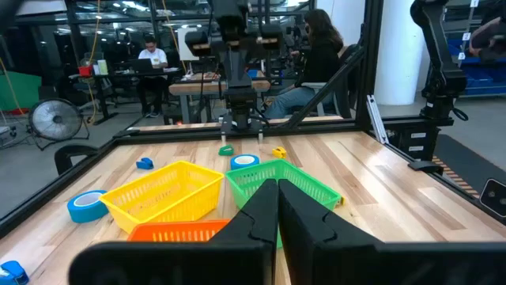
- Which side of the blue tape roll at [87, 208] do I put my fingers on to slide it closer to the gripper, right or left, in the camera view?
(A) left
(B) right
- (A)
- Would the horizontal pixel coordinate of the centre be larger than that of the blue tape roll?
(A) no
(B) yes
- (B)
